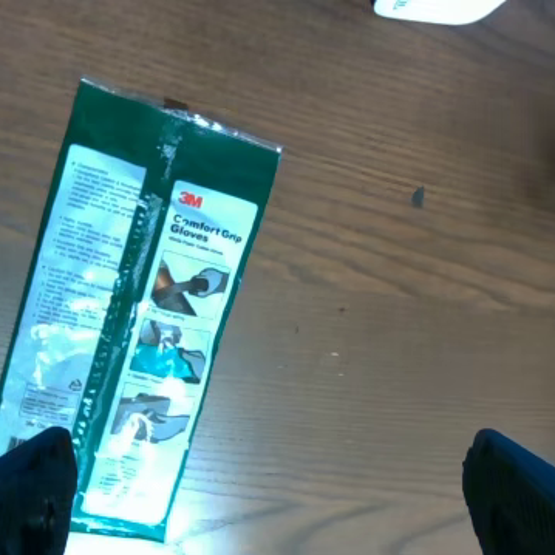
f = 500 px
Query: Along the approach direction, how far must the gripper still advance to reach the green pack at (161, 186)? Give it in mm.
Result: 255
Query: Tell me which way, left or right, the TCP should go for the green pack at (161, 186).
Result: left
